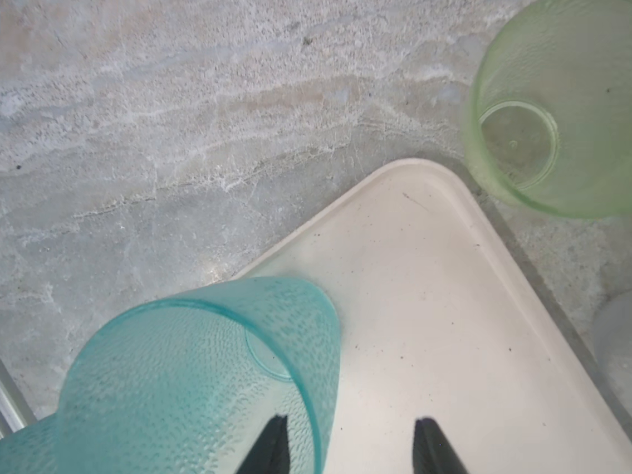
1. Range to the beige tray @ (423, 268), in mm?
~204 mm
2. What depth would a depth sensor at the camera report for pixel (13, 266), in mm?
~264 mm
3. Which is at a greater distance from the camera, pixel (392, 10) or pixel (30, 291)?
Pixel (30, 291)
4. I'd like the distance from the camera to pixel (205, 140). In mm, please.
~231 mm
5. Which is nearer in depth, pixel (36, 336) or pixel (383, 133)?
Pixel (383, 133)
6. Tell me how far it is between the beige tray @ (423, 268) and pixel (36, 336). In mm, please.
~248 mm
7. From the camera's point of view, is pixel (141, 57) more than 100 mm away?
Yep
